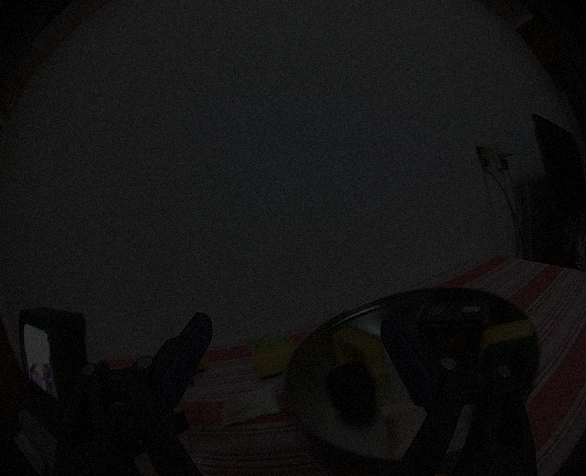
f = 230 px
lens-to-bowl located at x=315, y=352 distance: 254 millimeters
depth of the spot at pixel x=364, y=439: 139 millimeters
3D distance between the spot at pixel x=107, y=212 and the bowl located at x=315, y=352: 542 millimeters
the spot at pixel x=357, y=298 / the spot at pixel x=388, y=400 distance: 294 millimeters
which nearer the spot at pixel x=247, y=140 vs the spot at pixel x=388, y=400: The spot at pixel x=388, y=400
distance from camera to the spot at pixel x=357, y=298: 464 millimeters
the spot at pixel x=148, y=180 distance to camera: 401 millimeters
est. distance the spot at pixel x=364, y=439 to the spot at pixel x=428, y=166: 527 millimeters
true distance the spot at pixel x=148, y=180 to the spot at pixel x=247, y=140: 232 millimeters
